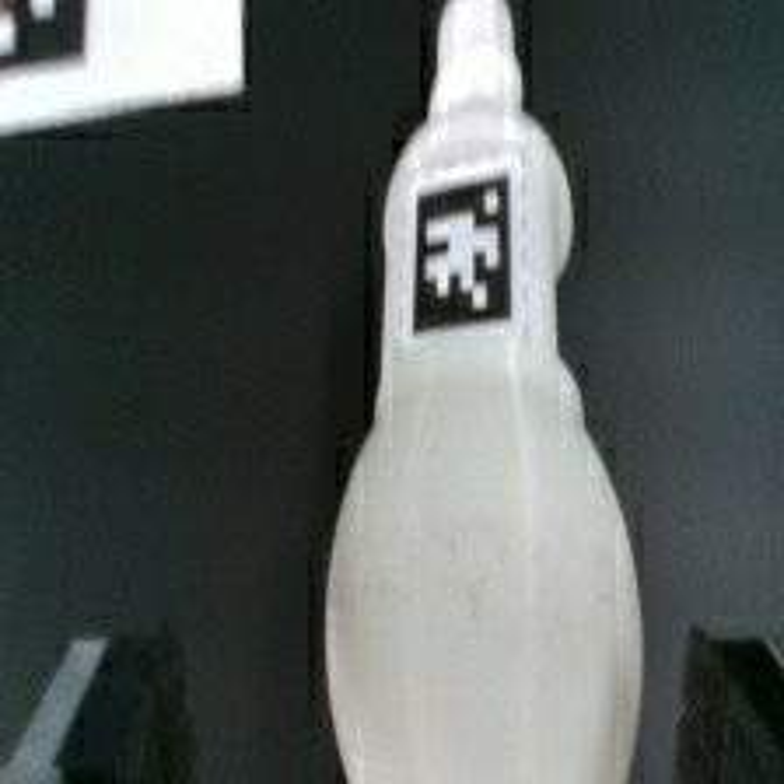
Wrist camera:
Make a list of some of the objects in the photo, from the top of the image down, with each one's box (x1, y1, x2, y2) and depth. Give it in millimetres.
1. white plastic bottle: [326, 0, 640, 784], 84 mm
2. white marker card: [0, 0, 245, 133], 180 mm

